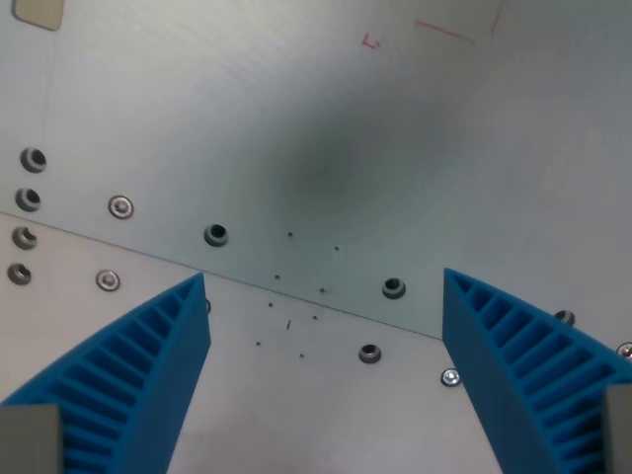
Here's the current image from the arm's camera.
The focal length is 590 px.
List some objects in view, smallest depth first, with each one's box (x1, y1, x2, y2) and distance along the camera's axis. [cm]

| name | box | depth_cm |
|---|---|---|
| silver metal screw | [109, 196, 134, 219] | 44.1 |
| silver metal screw | [96, 270, 120, 292] | 46.2 |
| silver metal screw | [7, 264, 32, 285] | 46.3 |
| silver metal screw | [441, 368, 461, 387] | 48.8 |

